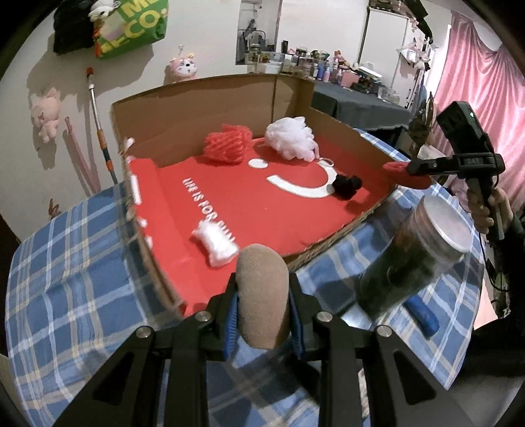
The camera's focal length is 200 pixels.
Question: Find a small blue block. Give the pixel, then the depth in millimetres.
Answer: [423, 315], 167 millimeters

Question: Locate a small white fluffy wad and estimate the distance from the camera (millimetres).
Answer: [215, 243], 196 millimeters

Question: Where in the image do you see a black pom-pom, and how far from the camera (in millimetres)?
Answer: [346, 185], 278 millimeters

